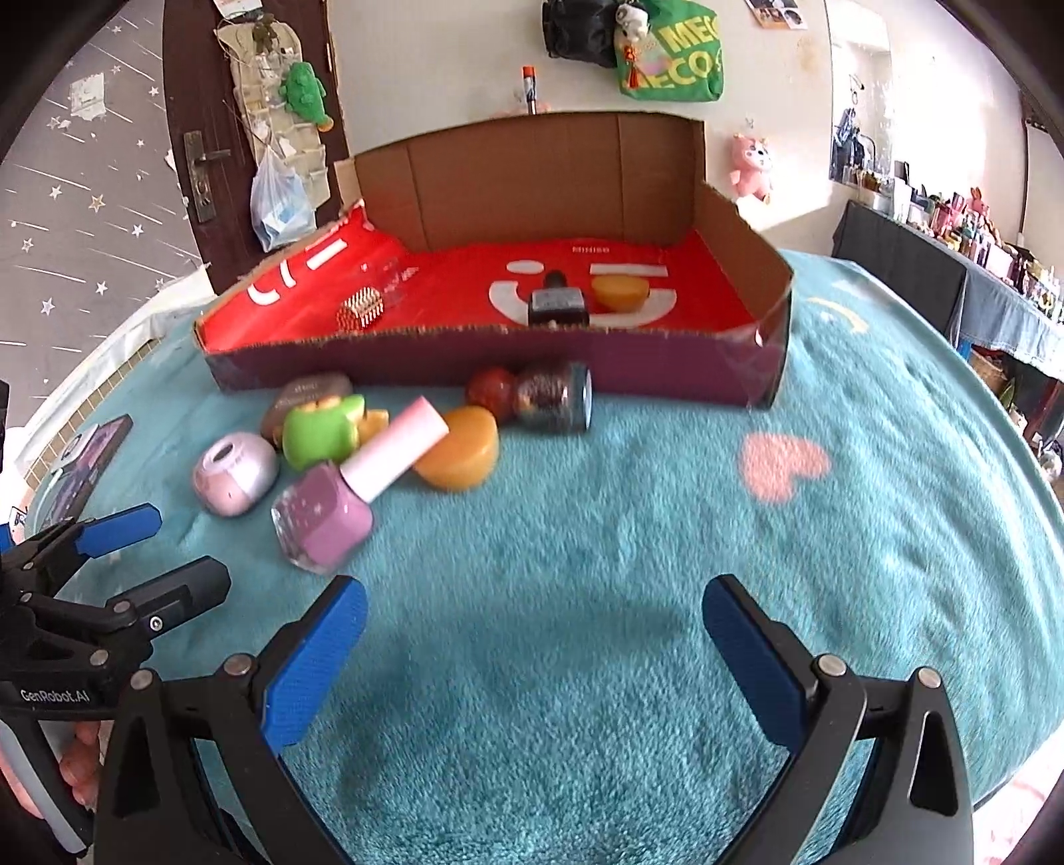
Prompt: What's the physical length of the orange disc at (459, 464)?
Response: 3.6 centimeters.

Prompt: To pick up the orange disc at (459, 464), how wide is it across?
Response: 2.2 centimeters.

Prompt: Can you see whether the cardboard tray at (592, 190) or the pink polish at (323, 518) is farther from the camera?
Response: The cardboard tray.

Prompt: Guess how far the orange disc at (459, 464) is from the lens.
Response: 14.7 centimeters.

